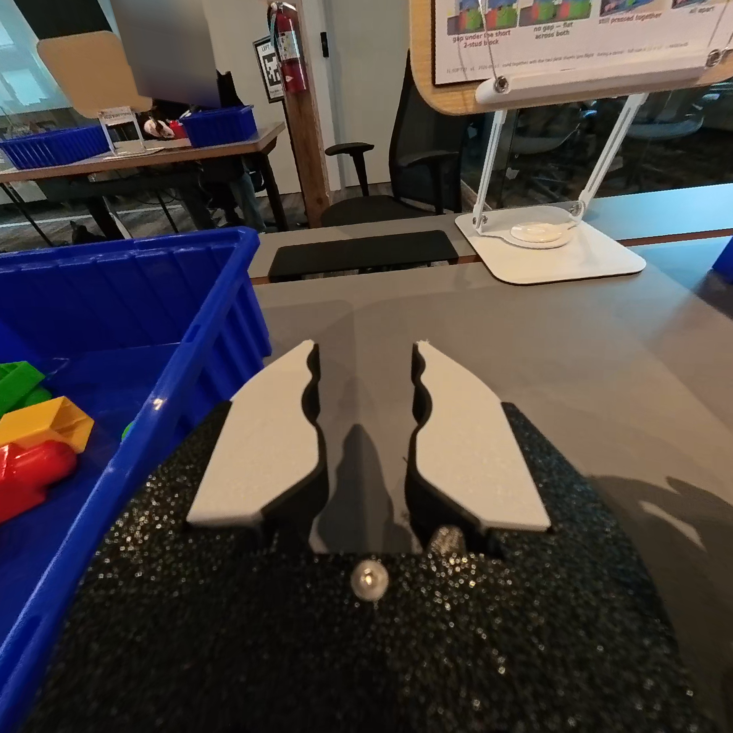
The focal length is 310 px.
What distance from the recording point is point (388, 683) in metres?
0.04

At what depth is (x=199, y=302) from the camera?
0.28 meters

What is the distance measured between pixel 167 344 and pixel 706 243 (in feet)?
2.05

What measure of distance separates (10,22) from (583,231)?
4.65 m

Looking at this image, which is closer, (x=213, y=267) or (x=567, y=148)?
(x=213, y=267)

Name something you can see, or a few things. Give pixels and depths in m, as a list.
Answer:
- red block (36, 472): 0.188 m
- yellow block (47, 424): 0.202 m
- green block (18, 380): 0.236 m
- blue bin (190, 357): 0.141 m
- grey table (515, 377): 0.246 m

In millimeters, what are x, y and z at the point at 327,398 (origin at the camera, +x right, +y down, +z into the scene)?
(-31, 26, 248)

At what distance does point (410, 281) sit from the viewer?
0.37m

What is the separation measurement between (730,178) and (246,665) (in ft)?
13.40

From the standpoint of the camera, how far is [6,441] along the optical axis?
0.20 meters

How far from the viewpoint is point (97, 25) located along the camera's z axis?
1.13 meters

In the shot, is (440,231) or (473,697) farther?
(440,231)

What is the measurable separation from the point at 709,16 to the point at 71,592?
56.7 centimetres

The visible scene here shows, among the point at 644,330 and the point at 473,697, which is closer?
the point at 473,697

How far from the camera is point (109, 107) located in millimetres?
1294

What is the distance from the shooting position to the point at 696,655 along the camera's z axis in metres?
0.13

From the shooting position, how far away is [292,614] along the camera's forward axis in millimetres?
46

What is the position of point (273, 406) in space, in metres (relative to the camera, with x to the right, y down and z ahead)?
(-0.028, 0.012, 0.091)
